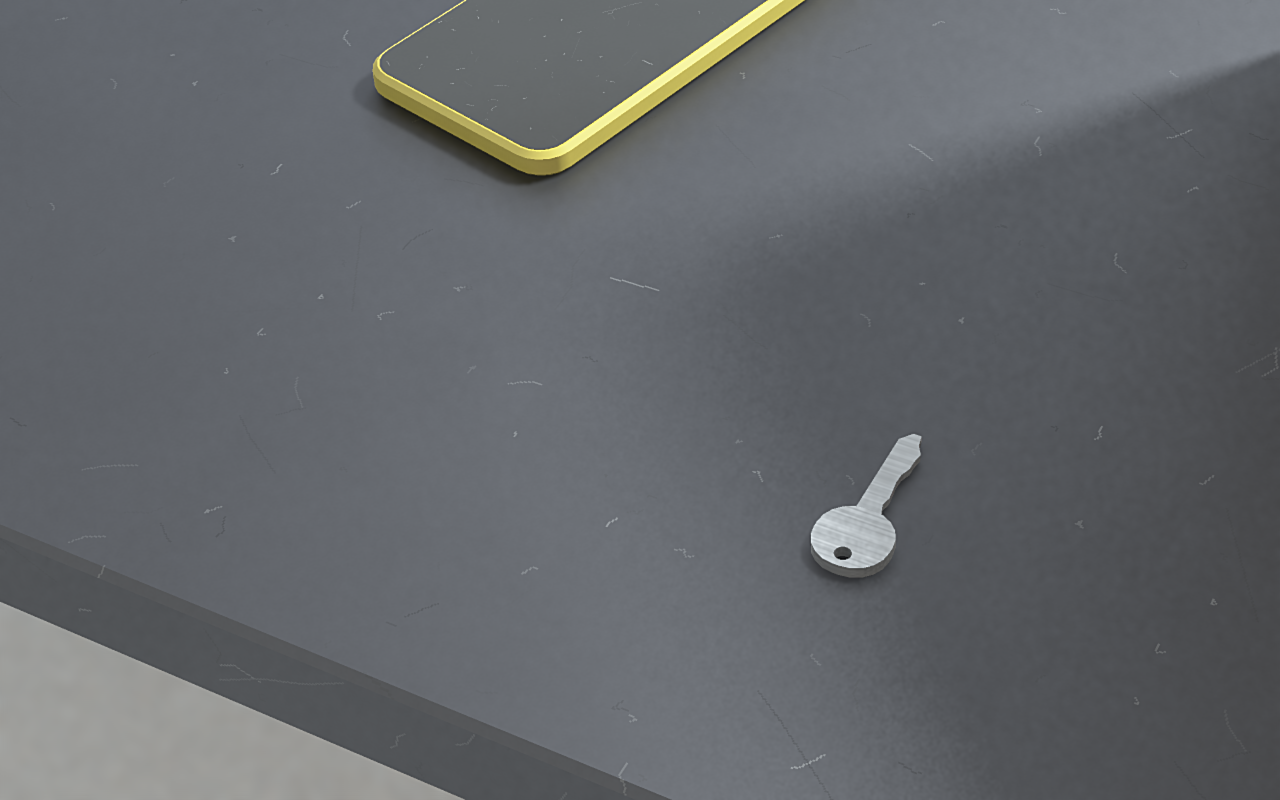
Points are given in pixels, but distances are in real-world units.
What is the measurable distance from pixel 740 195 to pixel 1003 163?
70mm

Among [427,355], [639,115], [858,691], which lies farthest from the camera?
[639,115]

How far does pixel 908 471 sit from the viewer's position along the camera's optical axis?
0.527 meters

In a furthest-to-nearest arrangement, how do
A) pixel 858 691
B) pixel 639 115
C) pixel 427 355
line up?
1. pixel 639 115
2. pixel 427 355
3. pixel 858 691

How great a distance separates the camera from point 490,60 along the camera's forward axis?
2.091 feet

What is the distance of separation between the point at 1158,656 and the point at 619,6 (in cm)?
26.0

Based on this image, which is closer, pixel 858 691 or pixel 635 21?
pixel 858 691

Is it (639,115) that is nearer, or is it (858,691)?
(858,691)

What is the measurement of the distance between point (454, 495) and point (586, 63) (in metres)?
0.157

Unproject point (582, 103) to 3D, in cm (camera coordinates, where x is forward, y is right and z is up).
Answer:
(62.2, -1.5, 7.9)

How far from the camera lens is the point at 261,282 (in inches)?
23.10

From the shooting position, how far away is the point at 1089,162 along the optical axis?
60.8 centimetres

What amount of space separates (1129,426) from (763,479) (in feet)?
0.282

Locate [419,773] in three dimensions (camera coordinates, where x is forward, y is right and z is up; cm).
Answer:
(50.5, -4.8, -8.1)

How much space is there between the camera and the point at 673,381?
1.818 feet

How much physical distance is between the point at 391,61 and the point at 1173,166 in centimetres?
21.2

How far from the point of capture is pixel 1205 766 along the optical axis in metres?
0.467

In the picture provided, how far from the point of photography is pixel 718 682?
1.600 feet

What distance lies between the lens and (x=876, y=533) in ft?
1.680

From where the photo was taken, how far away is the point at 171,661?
52.8 centimetres

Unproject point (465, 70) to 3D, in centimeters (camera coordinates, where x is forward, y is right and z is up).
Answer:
(63.5, -4.8, 9.0)

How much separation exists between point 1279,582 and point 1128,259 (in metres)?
0.109
